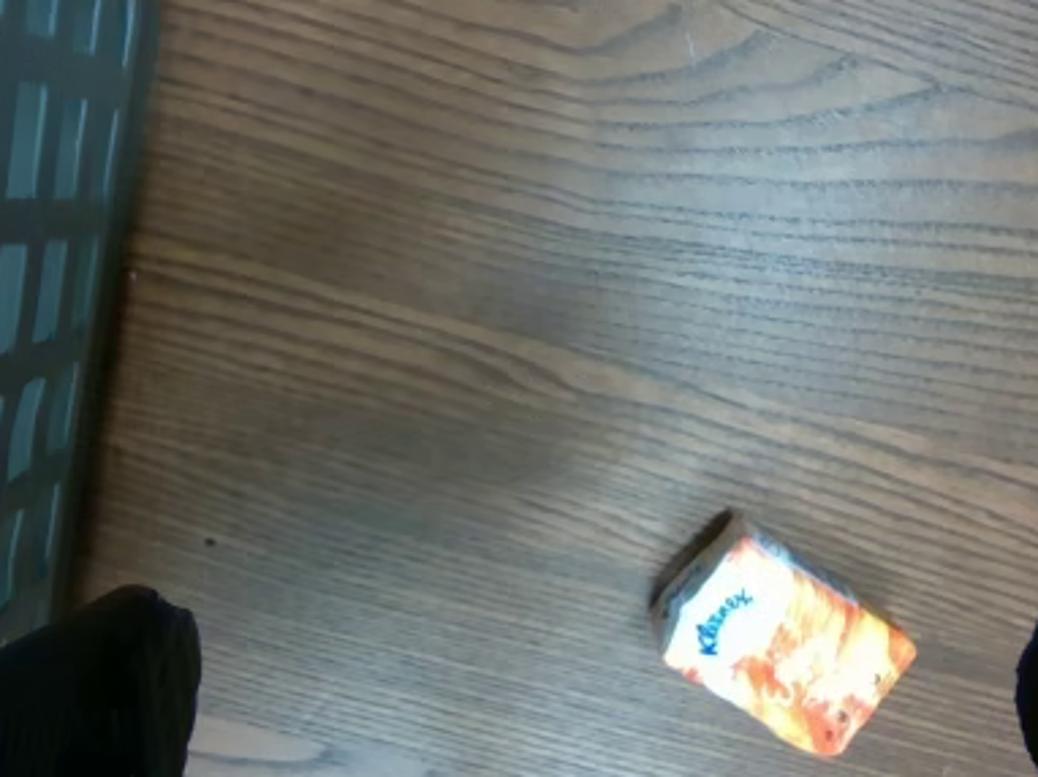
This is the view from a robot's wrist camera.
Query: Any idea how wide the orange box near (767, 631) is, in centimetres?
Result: It's about 5.3 cm across.
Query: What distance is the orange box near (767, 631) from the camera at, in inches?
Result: 11.6 in, roughly.
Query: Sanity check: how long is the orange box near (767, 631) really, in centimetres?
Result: 8.0 cm or so.
